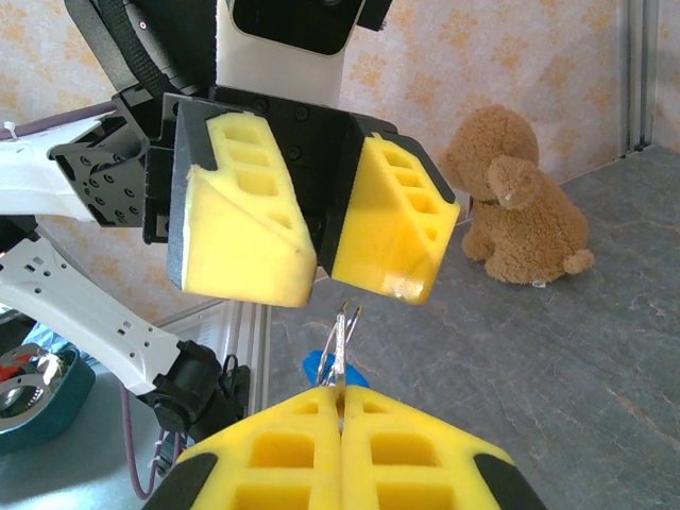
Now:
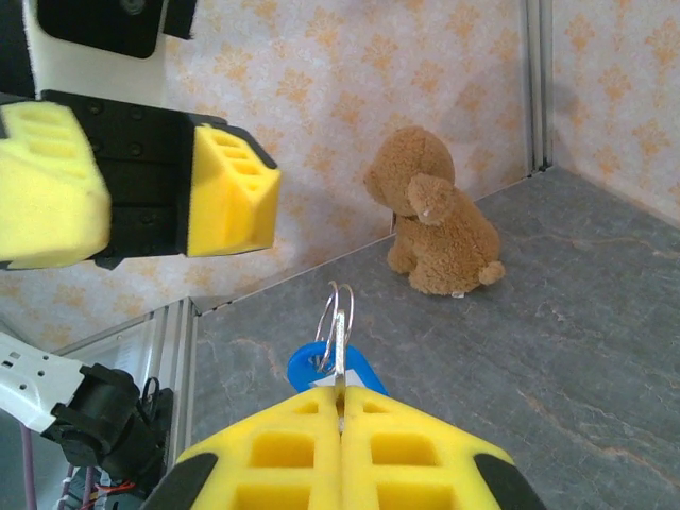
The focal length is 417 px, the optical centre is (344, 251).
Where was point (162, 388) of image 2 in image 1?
[239, 365]
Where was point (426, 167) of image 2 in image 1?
[508, 148]
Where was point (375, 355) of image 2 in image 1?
[449, 343]
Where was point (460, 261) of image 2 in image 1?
[543, 249]
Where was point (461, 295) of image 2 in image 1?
[543, 285]
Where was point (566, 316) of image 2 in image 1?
[667, 310]
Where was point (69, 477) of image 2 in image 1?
[160, 440]
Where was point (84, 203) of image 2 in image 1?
moved
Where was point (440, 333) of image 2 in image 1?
[519, 323]
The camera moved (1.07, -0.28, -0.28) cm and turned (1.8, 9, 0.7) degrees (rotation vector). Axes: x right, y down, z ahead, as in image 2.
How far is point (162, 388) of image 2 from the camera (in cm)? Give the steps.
In image 1: (239, 365)
Lens distortion: small
Without the rotation = (239, 365) rotated by (-1.8, -9, -0.7) degrees = (166, 388)
Disparity in x = 166 - 162 = 4 px, too small to triangulate
Depth by eye ≈ 61.6 cm
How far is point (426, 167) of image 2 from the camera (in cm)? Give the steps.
In image 1: (508, 148)
Lens distortion: small
Without the rotation = (508, 148) rotated by (-1.8, -9, -0.7) degrees = (434, 165)
Disparity in x = 434 - 426 = 8 px, too small to triangulate
Depth by eye ≈ 50.0 cm
